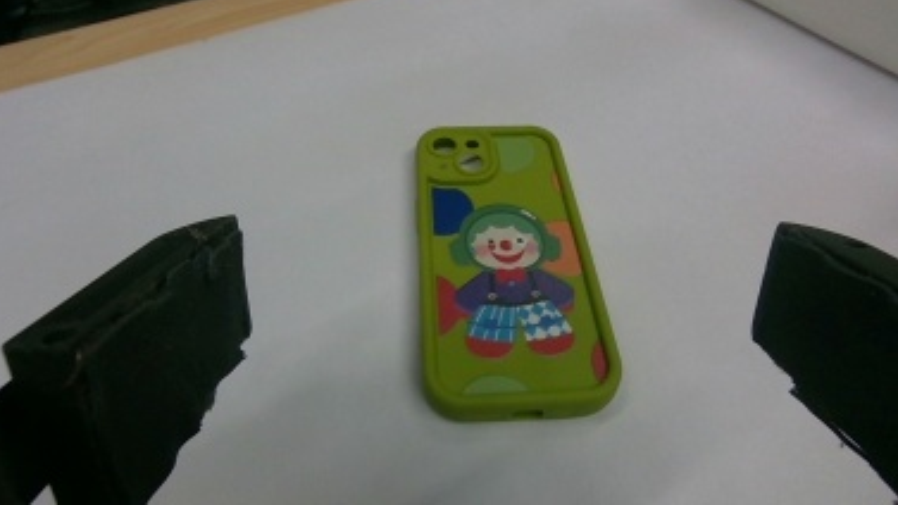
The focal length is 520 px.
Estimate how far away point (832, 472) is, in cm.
18.3
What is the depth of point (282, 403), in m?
0.193
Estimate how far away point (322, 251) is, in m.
0.237
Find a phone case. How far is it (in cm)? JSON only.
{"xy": [518, 334], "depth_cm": 20.2}
